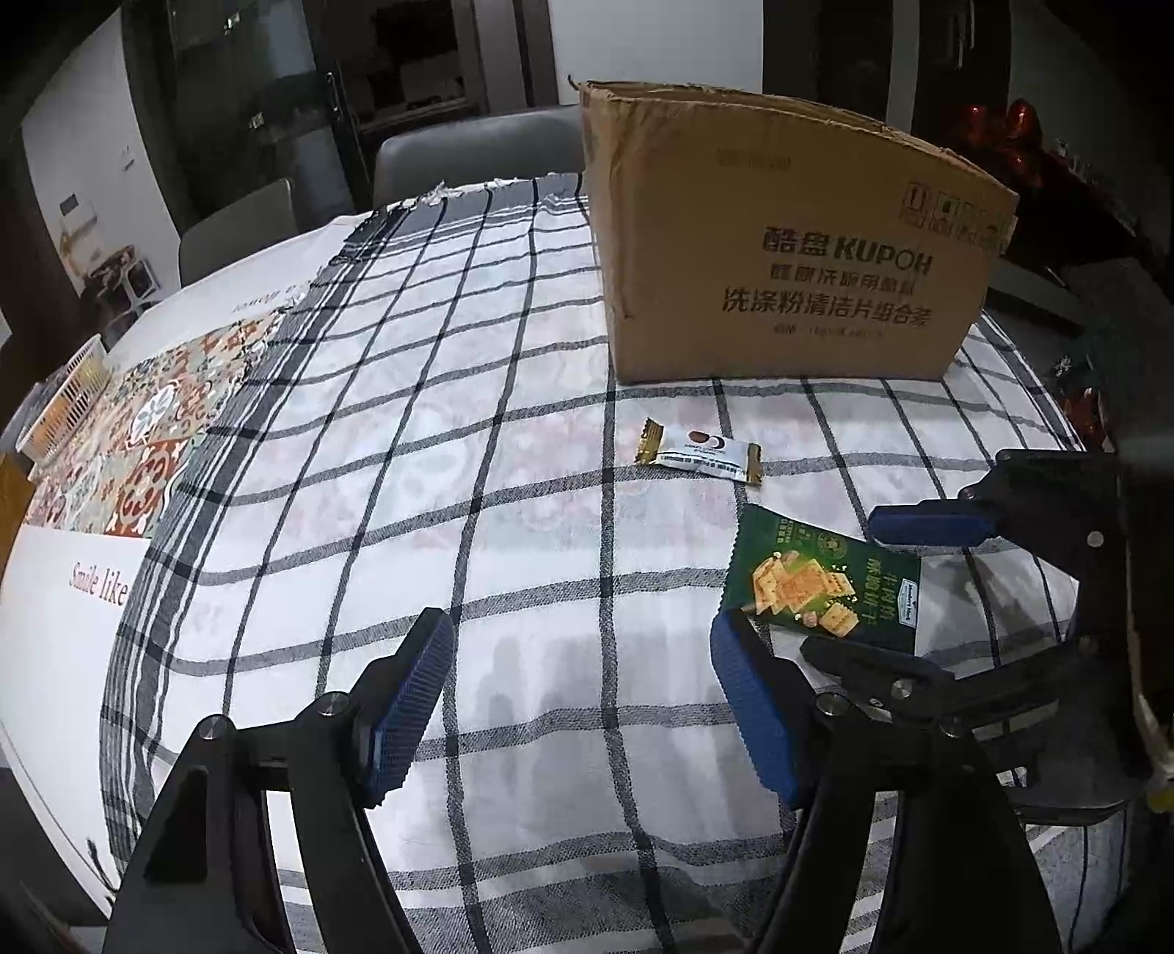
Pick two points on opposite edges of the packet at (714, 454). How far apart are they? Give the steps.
True span ≈ 5.9 cm
Edges: (640, 440), (761, 463)
Span in the image = √((761 − 640)² + (463 − 440)²) = 123 px
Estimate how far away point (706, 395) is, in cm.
23.2
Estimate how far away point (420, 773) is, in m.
0.14
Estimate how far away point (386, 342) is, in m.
0.29
